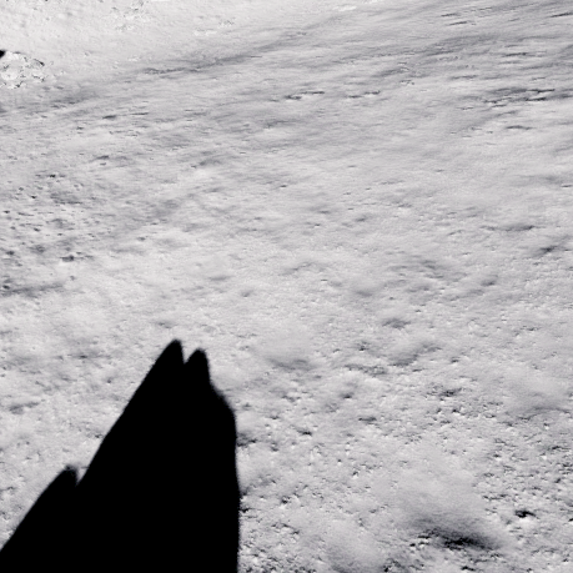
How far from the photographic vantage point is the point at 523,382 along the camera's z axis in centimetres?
767

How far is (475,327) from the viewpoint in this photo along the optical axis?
344 inches

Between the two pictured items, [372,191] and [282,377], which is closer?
[282,377]

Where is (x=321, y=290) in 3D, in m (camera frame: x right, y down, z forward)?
(0.87, 0.09, 10.62)

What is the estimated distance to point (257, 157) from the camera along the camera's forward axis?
1632cm

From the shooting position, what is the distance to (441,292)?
9631 mm

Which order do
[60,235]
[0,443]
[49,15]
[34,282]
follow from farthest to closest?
[49,15] > [60,235] > [34,282] > [0,443]

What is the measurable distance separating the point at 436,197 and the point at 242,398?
8.15 meters

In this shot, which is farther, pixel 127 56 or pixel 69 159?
pixel 127 56

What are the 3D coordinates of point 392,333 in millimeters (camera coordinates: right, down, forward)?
(2275, 1027, 9093)

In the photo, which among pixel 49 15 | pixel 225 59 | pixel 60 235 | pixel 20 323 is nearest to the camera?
pixel 20 323

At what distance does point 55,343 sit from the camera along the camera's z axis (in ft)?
35.6

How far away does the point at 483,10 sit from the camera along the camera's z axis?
27.4 metres

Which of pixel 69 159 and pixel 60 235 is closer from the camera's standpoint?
pixel 60 235

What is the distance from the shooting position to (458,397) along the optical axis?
304 inches

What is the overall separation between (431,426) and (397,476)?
3.59ft

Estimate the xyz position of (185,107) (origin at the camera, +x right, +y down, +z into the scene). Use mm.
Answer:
(-5758, -10097, 21786)

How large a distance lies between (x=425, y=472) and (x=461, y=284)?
14.8ft

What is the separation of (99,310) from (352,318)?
24.4 feet

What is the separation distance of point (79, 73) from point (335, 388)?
3540cm

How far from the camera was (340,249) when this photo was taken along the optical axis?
11.6 m

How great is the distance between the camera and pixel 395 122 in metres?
16.1

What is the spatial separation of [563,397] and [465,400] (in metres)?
1.49
